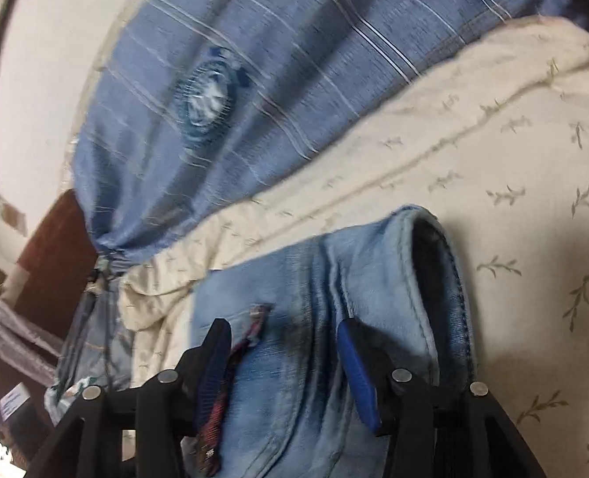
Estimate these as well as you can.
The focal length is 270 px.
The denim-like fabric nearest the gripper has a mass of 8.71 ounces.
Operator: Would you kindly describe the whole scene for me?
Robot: A gripper with two dark blue fingertips is reaching toward a piece of blue denim-like fabric. Beneath it is a cream cloth with a small sprig pattern, and another blue fabric with pale stripes and a round emblem lies behind. The view is tilted, and the background on the left is blurred.
Operator: Is it point (501, 197) or the point at (365, 276) that's closer to the camera? Answer in a sentence.
Robot: Of the two, point (501, 197) and the point at (365, 276), the one nearest the camera is the point at (365, 276).
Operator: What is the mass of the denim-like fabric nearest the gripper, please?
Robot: 8.71 ounces
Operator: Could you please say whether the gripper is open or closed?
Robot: The gripper is open, with a clear gap between its two fingertips.
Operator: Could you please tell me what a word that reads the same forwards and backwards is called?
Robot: It is called a palindrome.
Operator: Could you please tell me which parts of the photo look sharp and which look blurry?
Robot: The middle and right of the photo are fairly sharp, while the far left edge is noticeably blurred.
